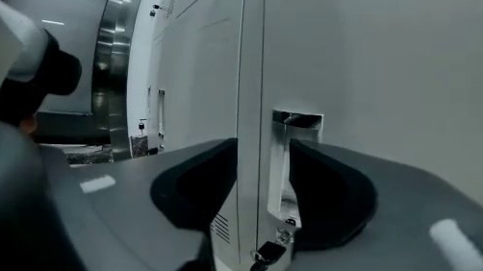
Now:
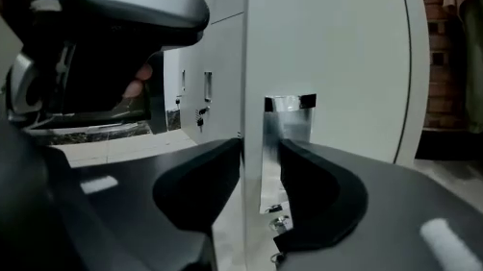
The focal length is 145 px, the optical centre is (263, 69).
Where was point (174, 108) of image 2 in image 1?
[139, 134]
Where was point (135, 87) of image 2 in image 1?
moved
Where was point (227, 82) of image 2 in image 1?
[184, 108]
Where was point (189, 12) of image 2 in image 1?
moved
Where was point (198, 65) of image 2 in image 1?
[160, 79]
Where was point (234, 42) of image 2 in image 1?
[195, 39]
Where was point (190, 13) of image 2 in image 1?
moved
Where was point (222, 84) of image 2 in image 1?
[179, 111]
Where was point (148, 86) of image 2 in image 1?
[108, 103]
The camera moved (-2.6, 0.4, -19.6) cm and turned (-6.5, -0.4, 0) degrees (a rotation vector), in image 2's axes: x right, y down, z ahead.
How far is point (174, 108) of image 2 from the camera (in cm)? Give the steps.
In image 1: (139, 134)
Lens distortion: too large to triangulate
Depth by eye ≈ 68.6 cm
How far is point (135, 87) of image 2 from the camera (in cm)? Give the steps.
In image 1: it moved, so can't triangulate
Depth by eye ≈ 8.6 cm
